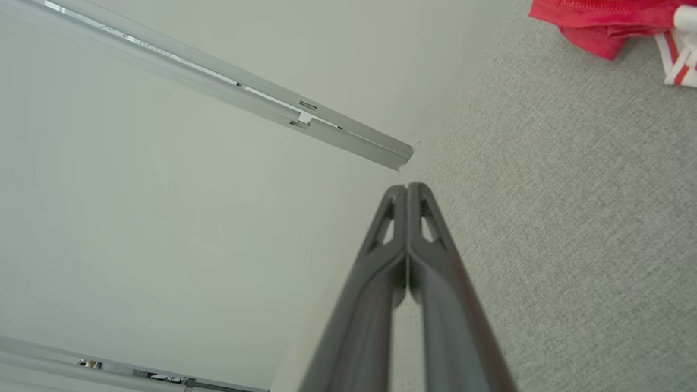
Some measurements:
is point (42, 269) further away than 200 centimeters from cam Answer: No
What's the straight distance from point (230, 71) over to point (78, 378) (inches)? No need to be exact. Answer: Around 44 inches.
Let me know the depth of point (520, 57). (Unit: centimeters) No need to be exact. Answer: Approximately 30 centimeters.
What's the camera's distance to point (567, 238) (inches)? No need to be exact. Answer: Roughly 8 inches from the viewpoint.
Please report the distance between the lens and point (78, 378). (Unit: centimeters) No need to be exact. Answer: Somewhere near 125 centimeters.
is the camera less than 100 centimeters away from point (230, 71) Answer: Yes
